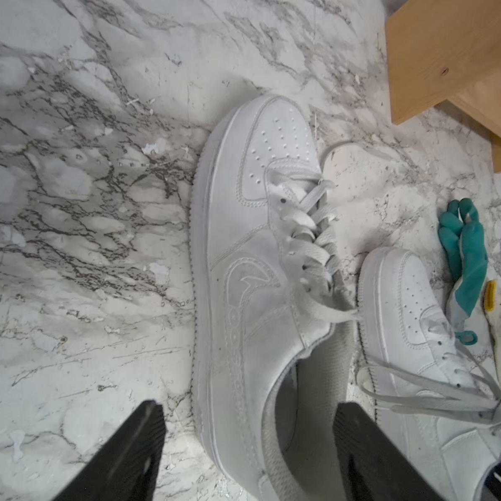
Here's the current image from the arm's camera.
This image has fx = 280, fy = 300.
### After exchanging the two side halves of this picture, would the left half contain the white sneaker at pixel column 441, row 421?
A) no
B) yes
B

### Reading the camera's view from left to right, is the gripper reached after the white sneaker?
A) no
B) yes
A

